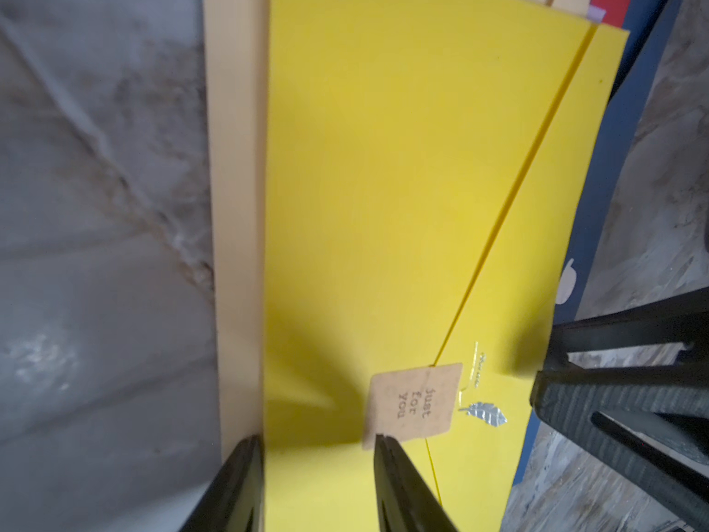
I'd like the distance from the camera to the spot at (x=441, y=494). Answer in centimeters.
About 12.6 cm.
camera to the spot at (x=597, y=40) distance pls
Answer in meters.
About 0.107 m.
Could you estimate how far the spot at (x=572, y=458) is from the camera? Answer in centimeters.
About 21.5 cm.
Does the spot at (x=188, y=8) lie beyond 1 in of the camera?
Yes.
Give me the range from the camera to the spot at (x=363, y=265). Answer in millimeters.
About 86 mm.
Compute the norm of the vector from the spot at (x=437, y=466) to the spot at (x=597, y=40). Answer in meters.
About 0.142 m.
